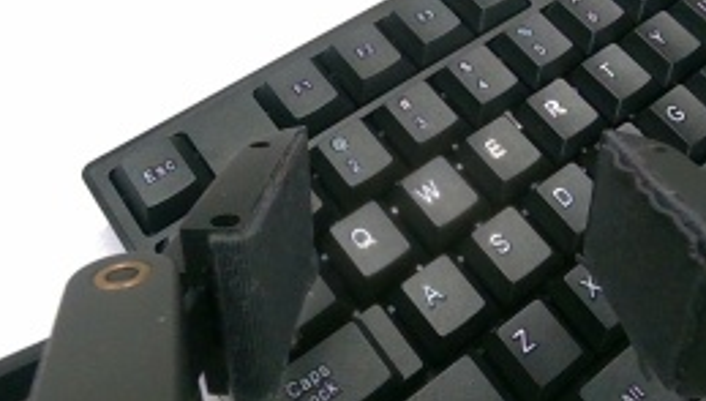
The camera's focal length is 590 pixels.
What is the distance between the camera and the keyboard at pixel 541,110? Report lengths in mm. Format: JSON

{"result_mm": 140}

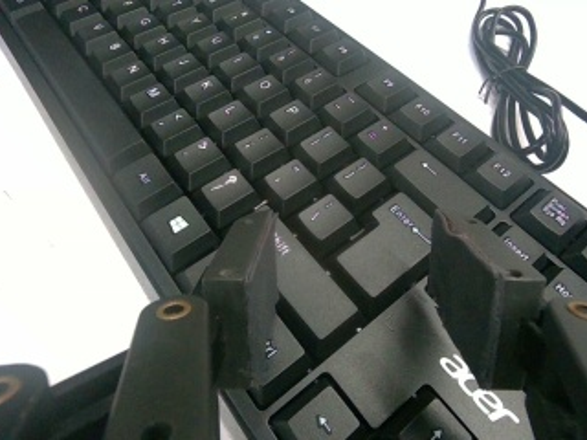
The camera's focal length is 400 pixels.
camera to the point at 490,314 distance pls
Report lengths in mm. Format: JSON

{"result_mm": 67}

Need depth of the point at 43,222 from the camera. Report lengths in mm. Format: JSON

{"result_mm": 152}

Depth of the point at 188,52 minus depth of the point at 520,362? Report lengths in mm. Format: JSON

{"result_mm": 113}

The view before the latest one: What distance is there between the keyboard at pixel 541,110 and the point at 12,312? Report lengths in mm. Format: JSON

{"result_mm": 134}

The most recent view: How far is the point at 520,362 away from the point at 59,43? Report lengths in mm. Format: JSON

{"result_mm": 212}

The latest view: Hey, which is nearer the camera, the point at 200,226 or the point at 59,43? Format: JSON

{"result": "point at 200,226"}

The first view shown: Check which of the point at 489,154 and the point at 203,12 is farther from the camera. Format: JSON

{"result": "point at 203,12"}

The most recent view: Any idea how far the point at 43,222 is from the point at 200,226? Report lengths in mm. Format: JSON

{"result_mm": 68}

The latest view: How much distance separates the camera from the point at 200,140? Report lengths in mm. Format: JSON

{"result_mm": 145}

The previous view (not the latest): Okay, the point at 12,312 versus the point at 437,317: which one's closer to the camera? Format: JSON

{"result": "point at 437,317"}

